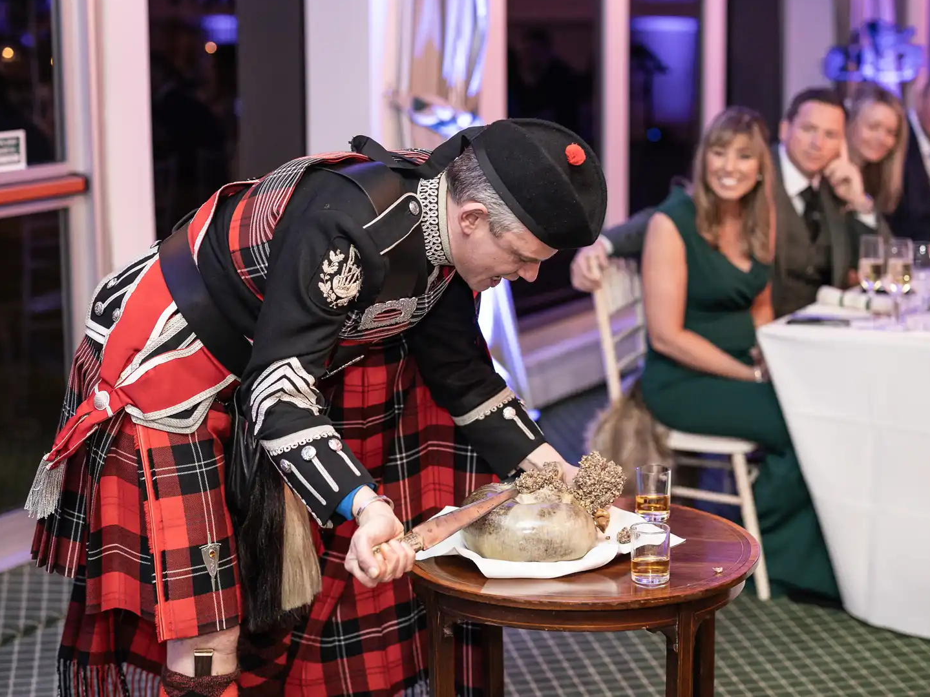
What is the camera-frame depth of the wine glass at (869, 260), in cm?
349.2
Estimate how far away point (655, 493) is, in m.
2.139
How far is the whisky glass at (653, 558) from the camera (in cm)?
194.9
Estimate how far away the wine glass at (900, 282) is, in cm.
338.1
